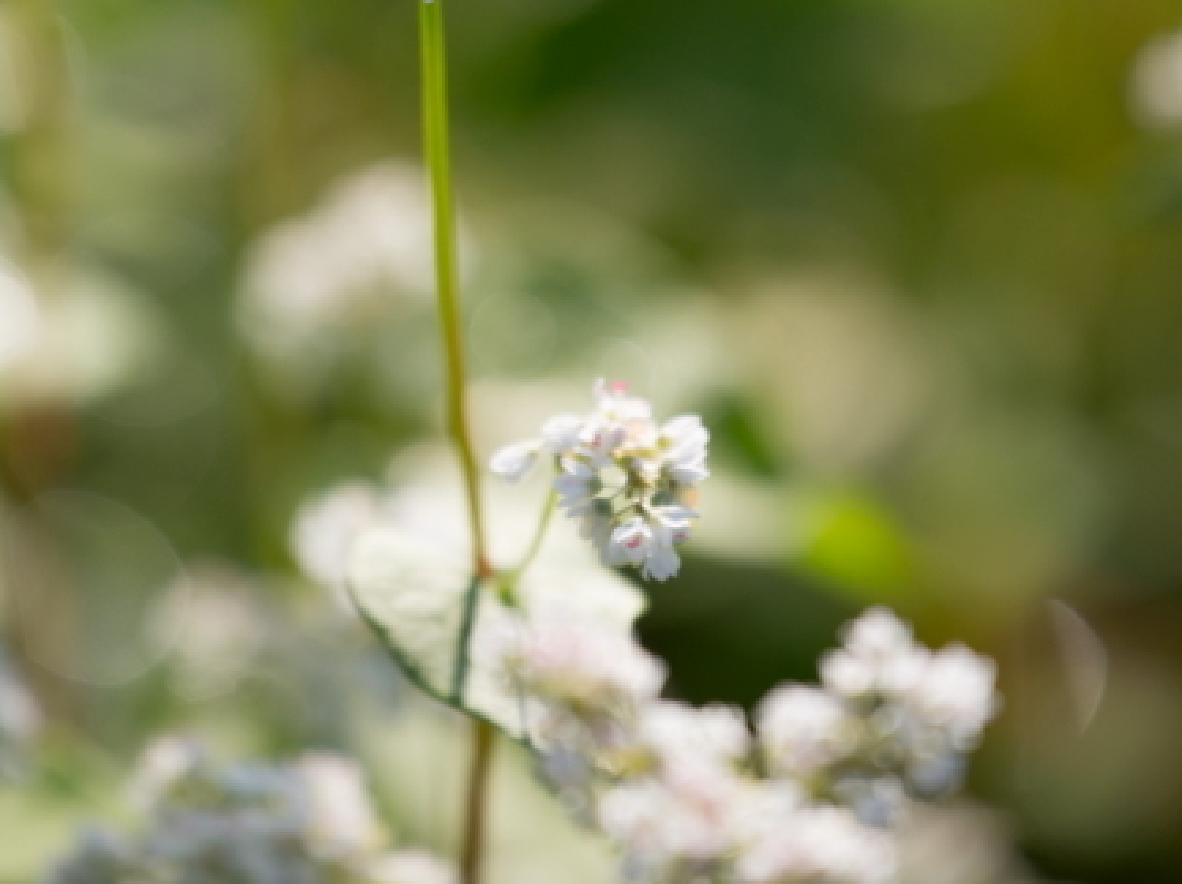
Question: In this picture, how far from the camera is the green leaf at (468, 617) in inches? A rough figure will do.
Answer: 10 inches

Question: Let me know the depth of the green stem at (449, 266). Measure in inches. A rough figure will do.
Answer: 10 inches

